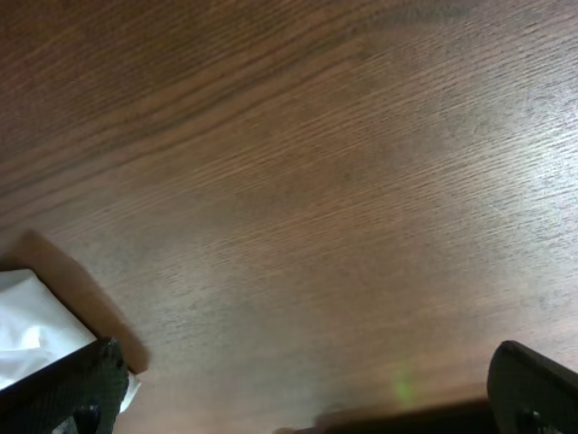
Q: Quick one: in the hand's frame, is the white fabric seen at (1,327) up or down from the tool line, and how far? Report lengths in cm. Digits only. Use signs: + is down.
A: 11.0
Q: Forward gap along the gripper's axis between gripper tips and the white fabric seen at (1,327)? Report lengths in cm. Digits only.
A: 13.7
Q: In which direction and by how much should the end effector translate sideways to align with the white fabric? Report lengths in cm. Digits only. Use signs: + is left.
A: 21.2
